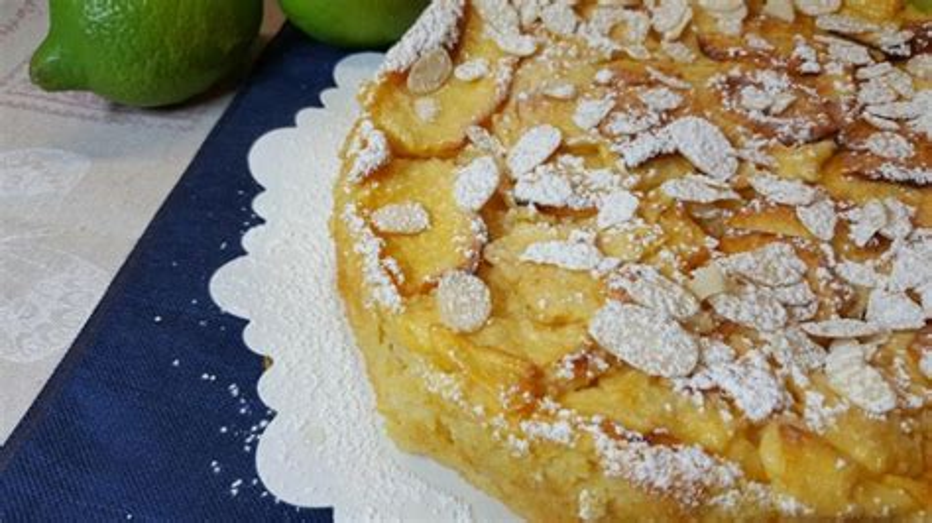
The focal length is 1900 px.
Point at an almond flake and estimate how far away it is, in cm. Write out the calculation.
Position in the image: (645, 339)
Edges: (594, 317), (697, 362)
Span in the image = sqrt((697 - 594)^2 + (362 - 317)^2) = 112 px
Actual span: about 2.0 cm
Distance = focal length * actual span / span in the image = 1900 * 2.0 / 112 = 33.9 cm
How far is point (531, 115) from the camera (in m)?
0.39
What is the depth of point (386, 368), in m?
0.36
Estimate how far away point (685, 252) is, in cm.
36.0
